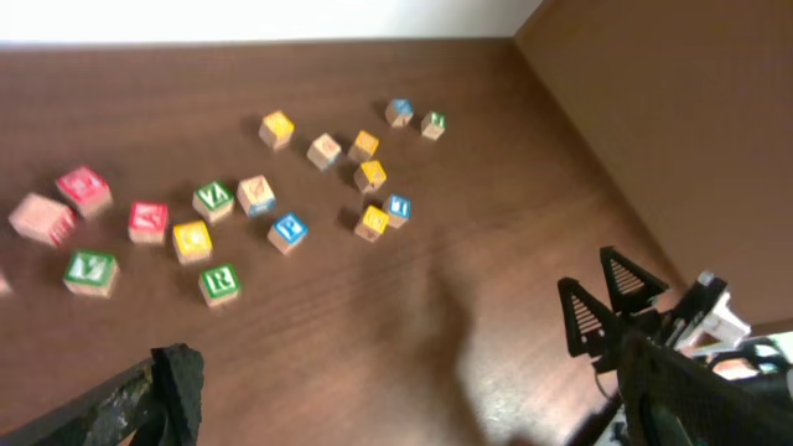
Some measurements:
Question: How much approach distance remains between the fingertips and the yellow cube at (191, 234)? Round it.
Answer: Roughly 30 centimeters.

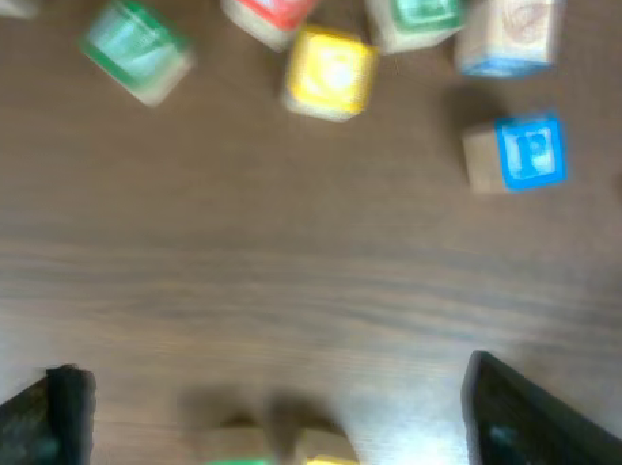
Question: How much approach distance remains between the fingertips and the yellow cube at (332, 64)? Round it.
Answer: Roughly 15 centimeters.

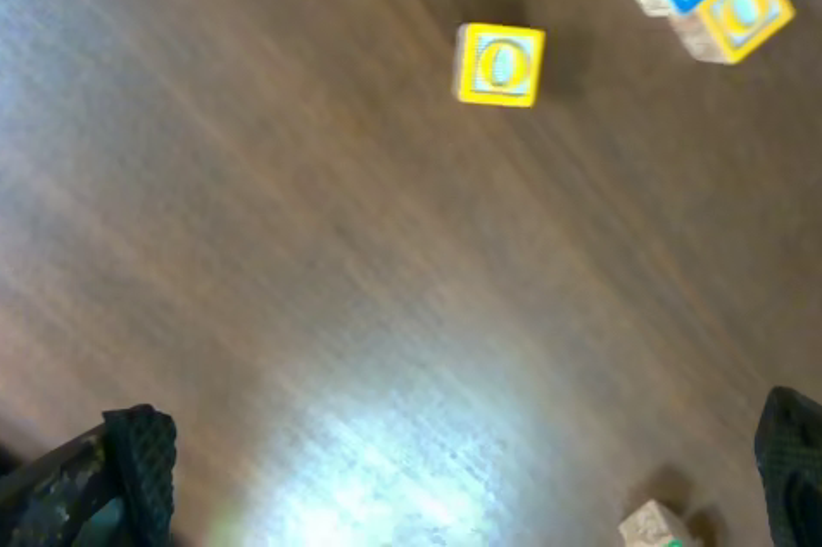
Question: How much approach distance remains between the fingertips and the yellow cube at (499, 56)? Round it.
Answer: Roughly 16 centimeters.

